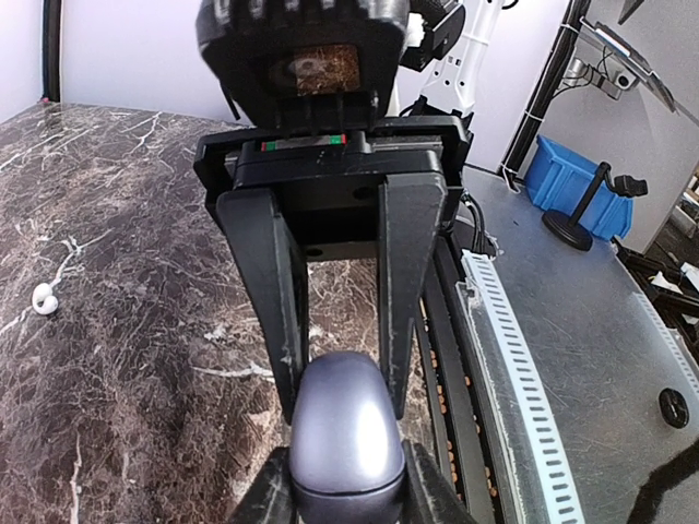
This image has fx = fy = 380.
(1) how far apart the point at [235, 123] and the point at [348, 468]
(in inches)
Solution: ~25 in
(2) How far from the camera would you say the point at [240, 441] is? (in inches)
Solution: ~8 in
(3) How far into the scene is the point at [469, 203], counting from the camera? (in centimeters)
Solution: ~54 cm
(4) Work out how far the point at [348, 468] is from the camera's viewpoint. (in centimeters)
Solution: ~7 cm
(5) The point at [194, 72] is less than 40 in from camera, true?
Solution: yep
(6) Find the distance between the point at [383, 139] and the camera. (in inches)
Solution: ~5 in
